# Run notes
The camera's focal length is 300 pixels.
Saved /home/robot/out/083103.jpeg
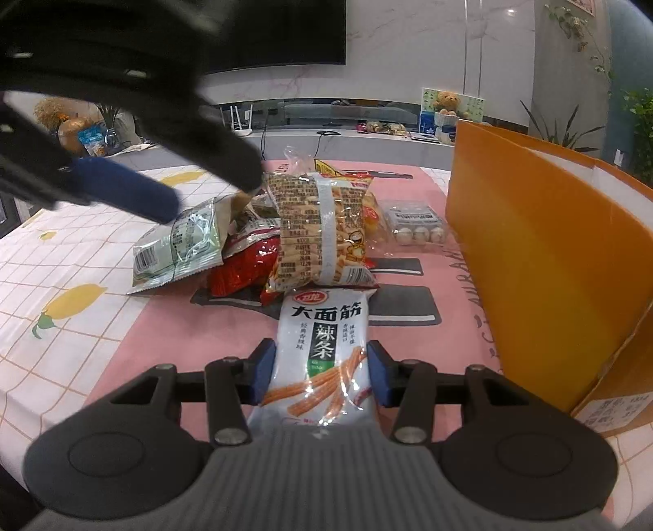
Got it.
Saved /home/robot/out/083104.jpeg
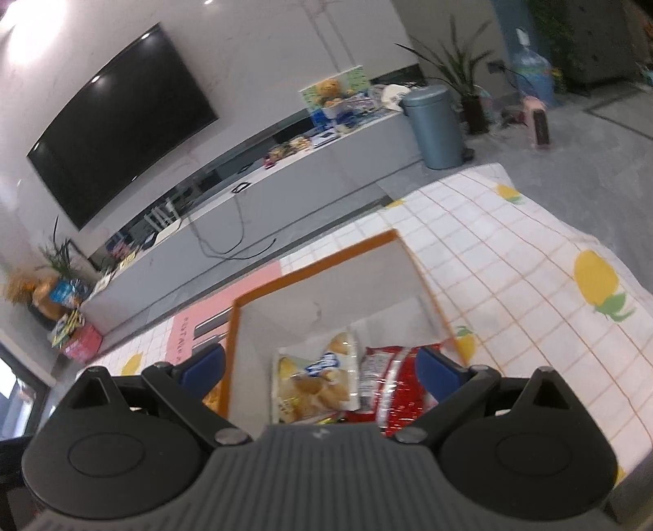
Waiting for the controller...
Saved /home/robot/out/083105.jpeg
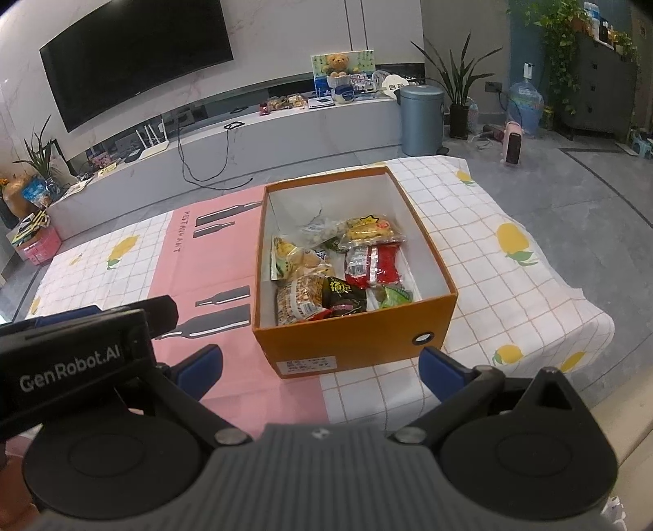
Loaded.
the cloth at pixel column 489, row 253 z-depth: 0.46 metres
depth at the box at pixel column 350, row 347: 0.33 metres
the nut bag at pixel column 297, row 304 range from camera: 0.39 metres
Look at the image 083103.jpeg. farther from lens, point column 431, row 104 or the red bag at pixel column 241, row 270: point column 431, row 104
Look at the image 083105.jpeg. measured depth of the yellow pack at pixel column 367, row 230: 0.47 metres
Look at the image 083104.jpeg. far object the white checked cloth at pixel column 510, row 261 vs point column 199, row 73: point column 199, row 73
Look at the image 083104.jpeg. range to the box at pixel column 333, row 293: 0.37 metres
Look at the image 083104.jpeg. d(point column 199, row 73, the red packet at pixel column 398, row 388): 1.68 metres
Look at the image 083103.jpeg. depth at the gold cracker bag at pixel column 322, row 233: 0.18 metres
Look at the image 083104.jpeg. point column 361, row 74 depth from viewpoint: 1.40 metres
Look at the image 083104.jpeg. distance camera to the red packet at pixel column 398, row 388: 0.27 metres
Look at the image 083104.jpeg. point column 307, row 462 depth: 0.05 metres
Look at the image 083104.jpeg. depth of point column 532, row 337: 0.27 metres
